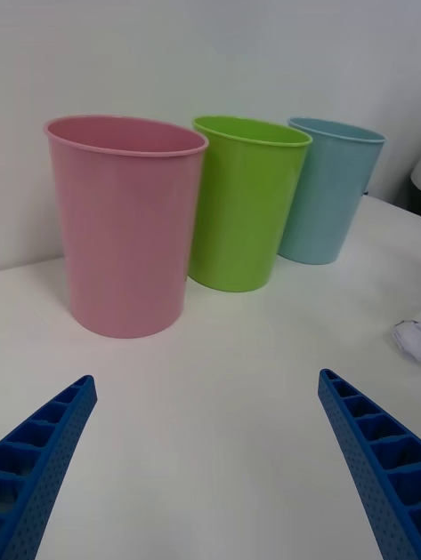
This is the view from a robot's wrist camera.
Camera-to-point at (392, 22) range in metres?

0.741

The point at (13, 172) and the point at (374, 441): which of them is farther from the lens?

point at (13, 172)

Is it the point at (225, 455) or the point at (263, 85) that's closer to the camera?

point at (225, 455)

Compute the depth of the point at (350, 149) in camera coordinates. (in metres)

0.510

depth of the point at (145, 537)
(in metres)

0.250

